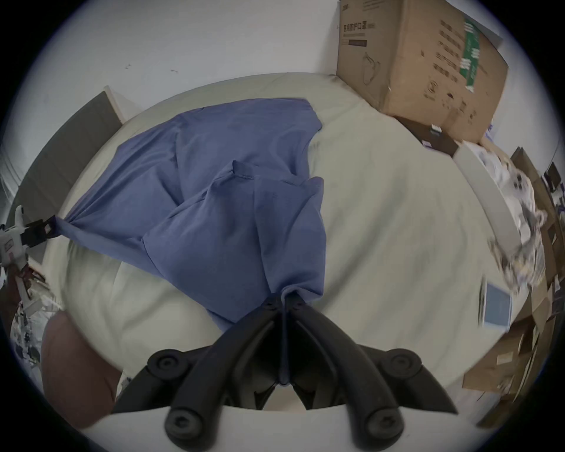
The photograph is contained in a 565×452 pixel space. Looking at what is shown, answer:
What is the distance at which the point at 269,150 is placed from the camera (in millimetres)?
231

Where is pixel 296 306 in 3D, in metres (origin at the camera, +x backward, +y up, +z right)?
(-0.086, -0.045, 0.008)

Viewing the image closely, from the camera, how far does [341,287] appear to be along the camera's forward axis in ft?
0.460

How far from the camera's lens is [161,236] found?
0.163 m

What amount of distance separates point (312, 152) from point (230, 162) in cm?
12.3

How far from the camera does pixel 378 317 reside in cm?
12.2

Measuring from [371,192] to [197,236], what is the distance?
0.700 ft

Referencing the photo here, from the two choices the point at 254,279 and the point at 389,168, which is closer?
the point at 254,279

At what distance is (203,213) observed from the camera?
0.171 meters

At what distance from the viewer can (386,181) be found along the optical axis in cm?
20.4

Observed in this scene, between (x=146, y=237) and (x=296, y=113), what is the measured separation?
0.344 metres

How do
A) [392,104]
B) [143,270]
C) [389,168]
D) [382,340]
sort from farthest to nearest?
[392,104] → [389,168] → [143,270] → [382,340]

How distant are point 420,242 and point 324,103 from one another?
1.308ft

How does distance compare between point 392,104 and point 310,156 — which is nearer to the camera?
point 310,156

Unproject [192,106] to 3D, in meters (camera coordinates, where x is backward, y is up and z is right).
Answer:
(-0.427, 0.414, -0.313)

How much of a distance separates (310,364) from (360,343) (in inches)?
3.28

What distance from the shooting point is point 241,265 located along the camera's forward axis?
0.487 ft

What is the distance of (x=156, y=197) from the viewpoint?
0.201 m

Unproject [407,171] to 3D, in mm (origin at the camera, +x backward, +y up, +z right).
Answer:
(-216, 90, 206)

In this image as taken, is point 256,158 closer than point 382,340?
No

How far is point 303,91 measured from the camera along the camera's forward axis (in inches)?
16.11

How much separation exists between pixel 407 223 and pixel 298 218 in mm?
138

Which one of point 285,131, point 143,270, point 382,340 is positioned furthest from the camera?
point 285,131
